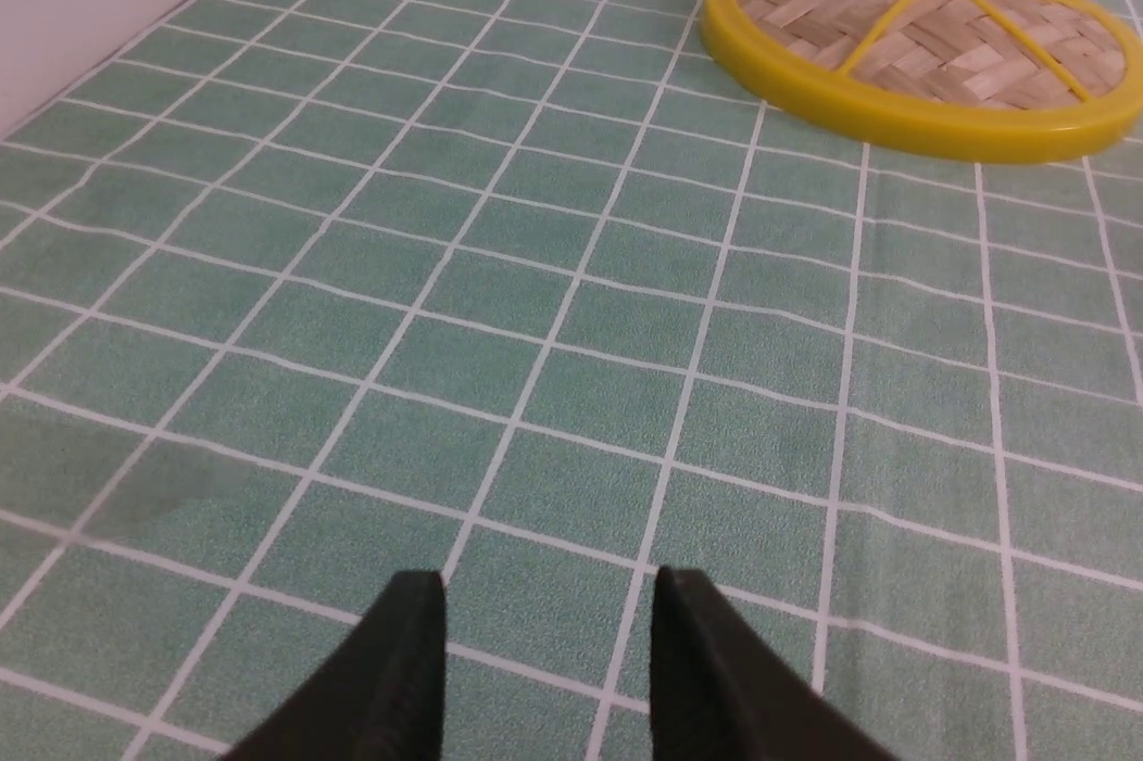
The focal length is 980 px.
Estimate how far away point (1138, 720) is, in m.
0.245
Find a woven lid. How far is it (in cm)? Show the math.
Pixel: (974, 42)
Opposite edges: (781, 44), (1120, 44)
Size in pixels = 1120 - 781 = 339 px
Physical size ≈ 17.6 cm
Distance = focal length × physical size / size in pixels = 980 × 17.6 / 339 = 50.9 cm
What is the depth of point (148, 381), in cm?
31.2
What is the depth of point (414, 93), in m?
0.457
